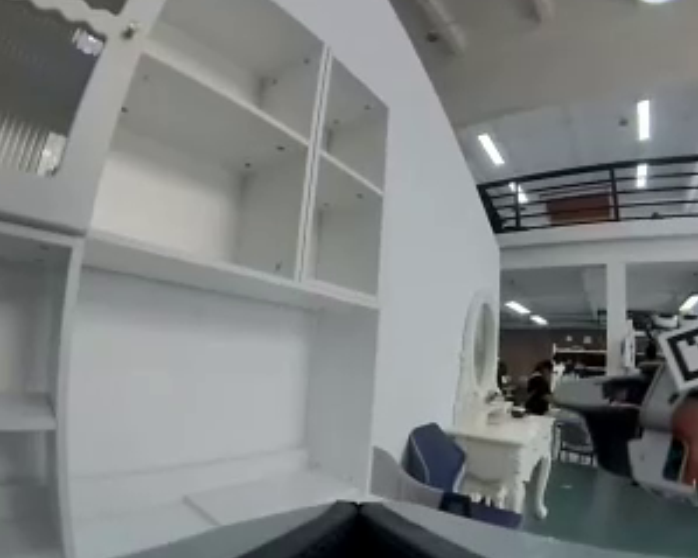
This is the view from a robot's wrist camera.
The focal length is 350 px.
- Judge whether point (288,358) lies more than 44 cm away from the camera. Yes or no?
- yes
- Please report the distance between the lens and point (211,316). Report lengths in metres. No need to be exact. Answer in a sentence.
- The camera is separated from point (211,316) by 0.83 m.
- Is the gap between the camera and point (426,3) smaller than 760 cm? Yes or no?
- yes
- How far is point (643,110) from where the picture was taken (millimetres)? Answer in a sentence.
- The depth of point (643,110) is 4395 mm.
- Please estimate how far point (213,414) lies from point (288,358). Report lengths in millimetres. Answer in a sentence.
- From point (213,414) to point (288,358) it is 278 mm.
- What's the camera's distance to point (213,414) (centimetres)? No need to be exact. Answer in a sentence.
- Measured from the camera, point (213,414) is 80 cm away.
